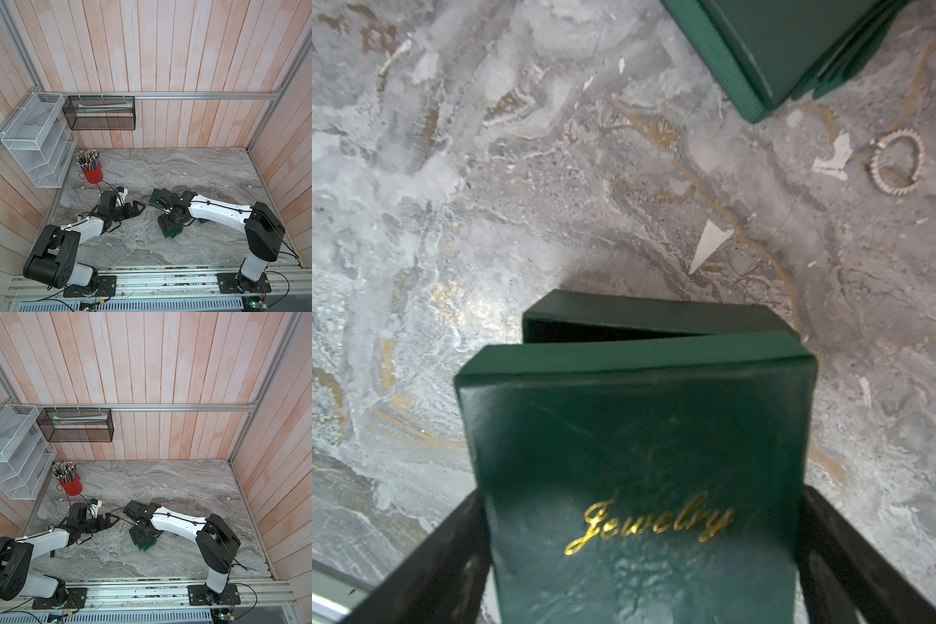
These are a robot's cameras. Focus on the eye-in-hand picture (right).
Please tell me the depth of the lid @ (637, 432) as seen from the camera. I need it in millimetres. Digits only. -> 80
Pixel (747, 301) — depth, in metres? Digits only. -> 0.129
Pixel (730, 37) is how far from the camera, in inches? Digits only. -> 3.1
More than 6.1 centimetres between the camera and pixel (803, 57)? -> yes
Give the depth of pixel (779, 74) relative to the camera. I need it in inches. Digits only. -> 3.1
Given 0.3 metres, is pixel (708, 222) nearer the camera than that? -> yes
